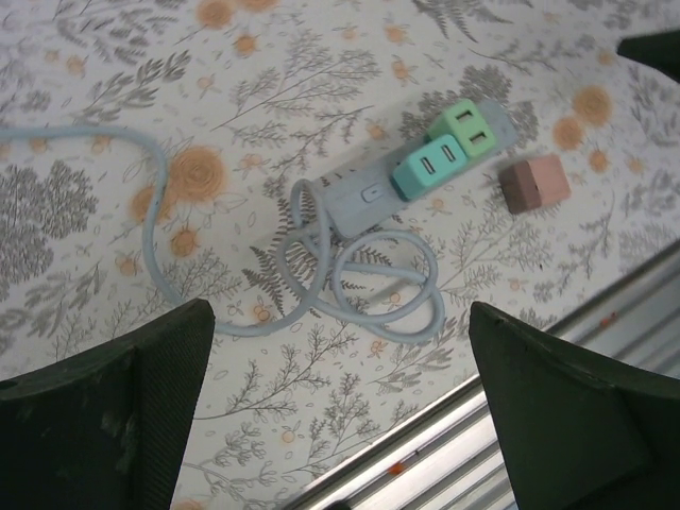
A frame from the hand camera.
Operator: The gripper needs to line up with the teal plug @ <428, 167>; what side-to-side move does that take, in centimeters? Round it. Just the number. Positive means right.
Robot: 6
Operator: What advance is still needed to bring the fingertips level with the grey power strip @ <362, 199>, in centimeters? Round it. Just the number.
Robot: 16
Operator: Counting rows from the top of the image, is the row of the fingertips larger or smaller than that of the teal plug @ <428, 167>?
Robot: larger
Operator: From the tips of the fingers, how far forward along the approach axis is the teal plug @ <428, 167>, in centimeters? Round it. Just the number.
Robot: 15
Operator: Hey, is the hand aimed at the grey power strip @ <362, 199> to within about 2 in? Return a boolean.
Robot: false
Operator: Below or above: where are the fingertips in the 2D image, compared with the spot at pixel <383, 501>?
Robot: above
